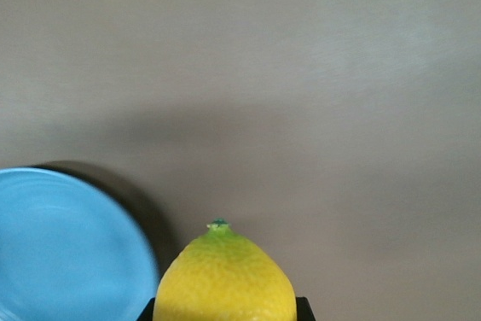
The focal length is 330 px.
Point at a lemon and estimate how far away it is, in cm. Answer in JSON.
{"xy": [225, 316], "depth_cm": 11.6}
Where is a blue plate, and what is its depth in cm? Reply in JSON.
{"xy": [67, 269], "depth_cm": 30.3}
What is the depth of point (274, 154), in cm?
27.9
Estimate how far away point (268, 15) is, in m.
0.25
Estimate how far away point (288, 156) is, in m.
0.28
